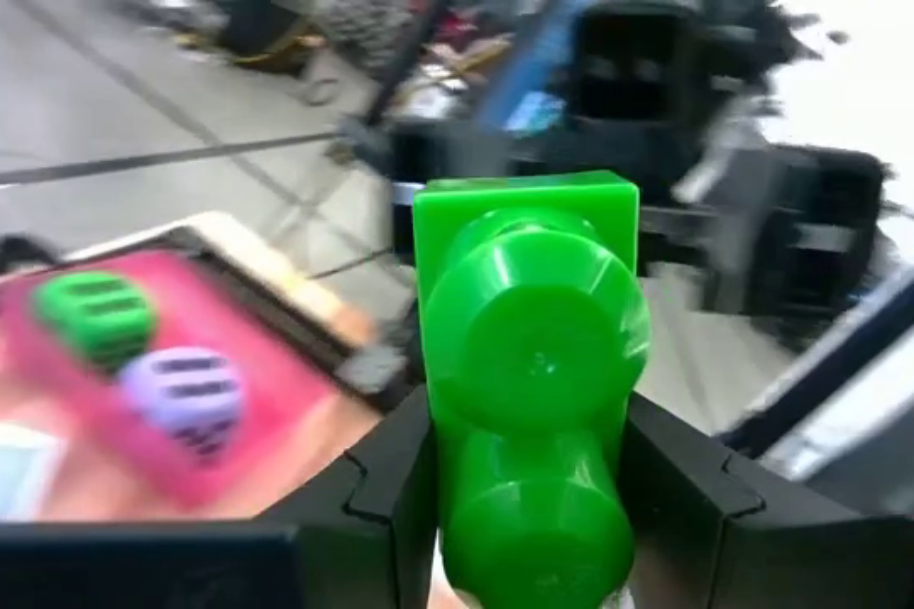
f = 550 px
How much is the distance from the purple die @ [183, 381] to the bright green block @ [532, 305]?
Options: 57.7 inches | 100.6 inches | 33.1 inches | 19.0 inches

19.0 inches

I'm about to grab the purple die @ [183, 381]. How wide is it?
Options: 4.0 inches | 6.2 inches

4.0 inches

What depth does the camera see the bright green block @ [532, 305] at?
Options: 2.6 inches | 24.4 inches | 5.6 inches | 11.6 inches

2.6 inches

